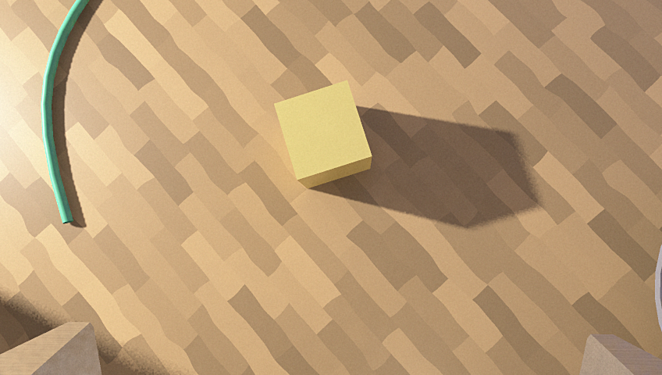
distance from camera to pixel x=35, y=92 in mm? Approximately 336 millimeters
Find the distance between the block at x=324, y=135 and the camera. Measure in mm. Approximately 266 millimeters
Next, the distance between pixel x=416, y=275 and the block at x=324, y=135. Measure in mm. Approximately 115 millimeters
What depth would a depth sensor at the camera report for pixel x=238, y=169 in mm? Approximately 320 millimeters
Between pixel x=595, y=271 and pixel x=631, y=249, what's the distance in mm? Approximately 28 millimeters
If I'm looking through this camera, how far away is pixel x=416, y=275 in mm? Approximately 305 millimeters
Pixel x=328, y=314 is how far from the camera in mm? Approximately 306 millimeters
What's the spatial distance between pixel x=35, y=92 and pixel x=240, y=169 in mm? Approximately 166 millimeters
